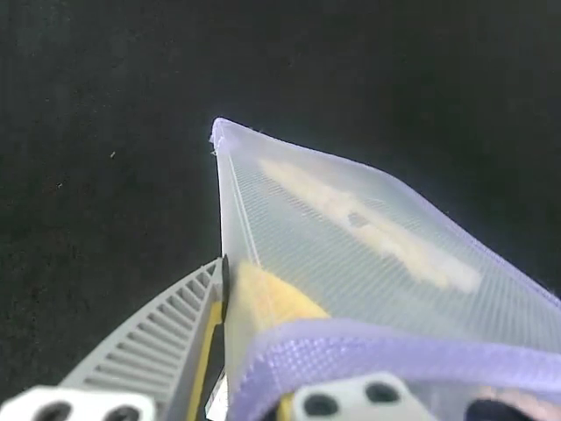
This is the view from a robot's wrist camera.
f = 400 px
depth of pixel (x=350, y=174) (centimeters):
27.4
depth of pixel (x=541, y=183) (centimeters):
30.9
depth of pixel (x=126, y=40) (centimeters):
26.9
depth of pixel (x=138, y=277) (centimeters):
26.5
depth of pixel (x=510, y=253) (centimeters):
30.4
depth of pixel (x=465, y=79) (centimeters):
30.3
